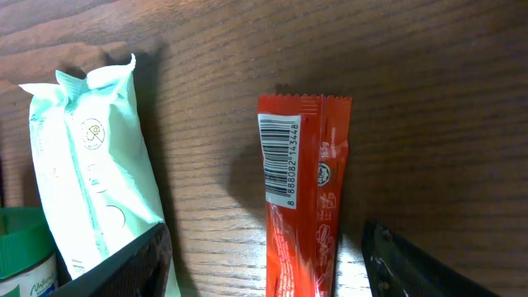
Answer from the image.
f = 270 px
Operator: What's the image-vertical offset of the green-lidded jar from the gripper's line in the wrist camera in millimetres? Positive means up.
Robot: -48
Operator: From the wrist camera, does the green glove package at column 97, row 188 show up left or right of the gripper?
Robot: left
Operator: How far to the side of the end effector does the green-lidded jar lie in millimetres? Positive means left.
Robot: 130
Operator: What is the forward (approach-axis) distance from the jaw tips to the green-lidded jar in millimetres?
Robot: 36
